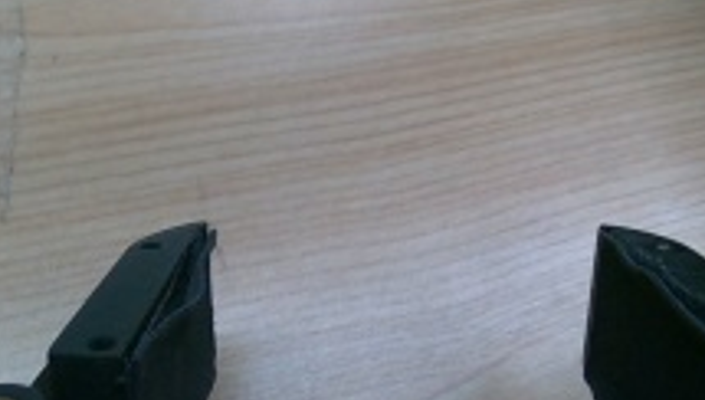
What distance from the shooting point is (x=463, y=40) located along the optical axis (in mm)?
157

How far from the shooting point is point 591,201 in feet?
0.459

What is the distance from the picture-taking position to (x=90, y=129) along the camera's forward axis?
13.8cm

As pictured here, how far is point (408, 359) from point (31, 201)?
0.074 meters

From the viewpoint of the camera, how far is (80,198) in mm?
131

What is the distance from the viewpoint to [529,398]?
120 mm

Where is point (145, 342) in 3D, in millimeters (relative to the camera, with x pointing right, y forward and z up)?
(-21, 70, -14)

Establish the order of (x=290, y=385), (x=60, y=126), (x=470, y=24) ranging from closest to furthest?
(x=290, y=385)
(x=60, y=126)
(x=470, y=24)

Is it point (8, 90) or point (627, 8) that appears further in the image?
point (627, 8)

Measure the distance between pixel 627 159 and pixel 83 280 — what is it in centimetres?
10.8

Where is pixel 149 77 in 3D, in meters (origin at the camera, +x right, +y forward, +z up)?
(-0.041, 0.145, 0.025)

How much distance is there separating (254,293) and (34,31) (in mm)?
75

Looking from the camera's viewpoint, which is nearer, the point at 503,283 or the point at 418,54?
the point at 503,283

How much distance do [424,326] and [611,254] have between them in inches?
1.64

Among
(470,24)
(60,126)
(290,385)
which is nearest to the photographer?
(290,385)

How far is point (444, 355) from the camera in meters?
0.122

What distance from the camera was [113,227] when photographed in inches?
5.06

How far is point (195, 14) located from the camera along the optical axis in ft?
0.507

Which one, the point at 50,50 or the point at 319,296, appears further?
the point at 50,50

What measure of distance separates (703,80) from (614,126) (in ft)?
0.086

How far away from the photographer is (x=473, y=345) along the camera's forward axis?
123 mm

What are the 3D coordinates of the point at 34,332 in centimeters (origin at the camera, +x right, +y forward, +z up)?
(-5.4, 11.8, -2.2)
